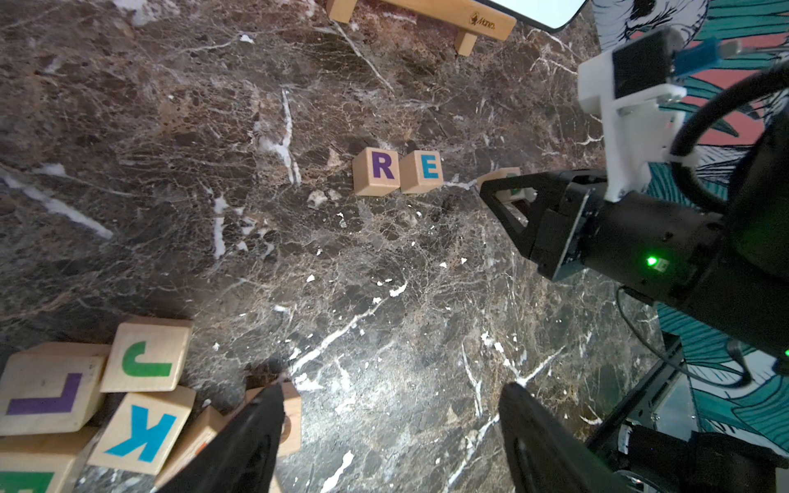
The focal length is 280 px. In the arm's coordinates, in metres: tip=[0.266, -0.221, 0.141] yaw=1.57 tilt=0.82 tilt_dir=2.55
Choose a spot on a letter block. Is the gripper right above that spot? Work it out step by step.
Letter block: pixel (152, 341)
Spot straight below the gripper: (298, 342)
Error right in the picture ≈ -0.079 m
Error up in the picture ≈ 0.010 m
Picture right, in the arm's axes = (cos(yaw), sin(yaw)) = (cos(1.57), sin(1.57)) = (0.001, 1.000)
Picture up, in the arm's axes = (-sin(yaw), cos(yaw)) = (-1.000, 0.001)
Move = error right * picture right + error up * picture up = -0.079 * (0.001, 1.000) + 0.010 * (-1.000, 0.001) = (-0.010, -0.079) m
Goal = tip + move = (0.266, -0.221) + (-0.010, -0.079) = (0.256, -0.300) m
Distance to move = sqrt((-0.010)^2 + (-0.079)^2) = 0.080 m
Lined up (within 0.02 m)? 0.080 >= 0.02, so no
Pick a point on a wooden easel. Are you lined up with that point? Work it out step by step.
Wooden easel: pixel (478, 19)
Spot straight below the gripper: (298, 342)
Error right in the picture ≈ 0.138 m
Error up in the picture ≈ 0.275 m
Picture right, in the arm's axes = (cos(yaw), sin(yaw)) = (cos(1.57), sin(1.57)) = (0.001, 1.000)
Picture up, in the arm's axes = (-sin(yaw), cos(yaw)) = (-1.000, 0.001)
Move = error right * picture right + error up * picture up = 0.138 * (0.001, 1.000) + 0.275 * (-1.000, 0.001) = (-0.275, 0.138) m
Goal = tip + move = (0.266, -0.221) + (-0.275, 0.138) = (-0.009, -0.083) m
Distance to move = sqrt((-0.275)^2 + 0.138^2) = 0.308 m
Lined up (within 0.02 m)? 0.308 >= 0.02, so no
